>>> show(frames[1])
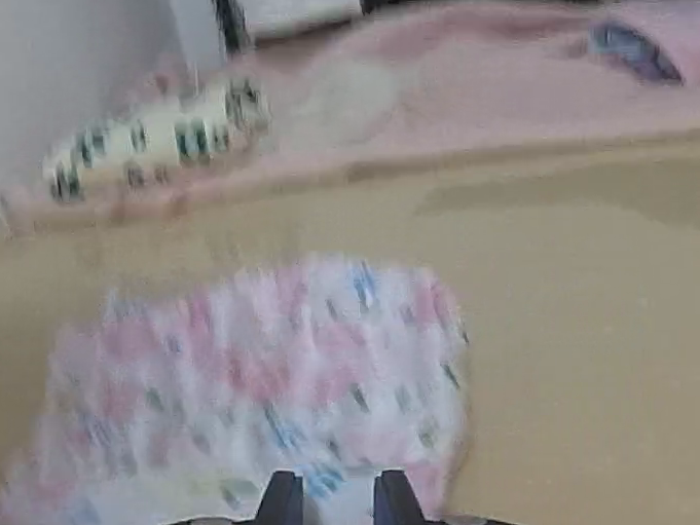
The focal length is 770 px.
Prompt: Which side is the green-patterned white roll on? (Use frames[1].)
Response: left

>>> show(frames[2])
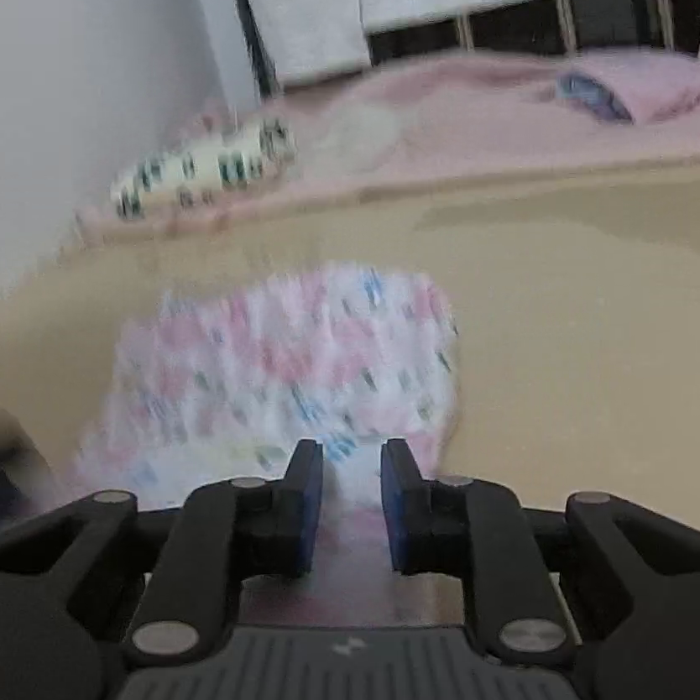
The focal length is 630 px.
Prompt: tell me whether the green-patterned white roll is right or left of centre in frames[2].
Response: left

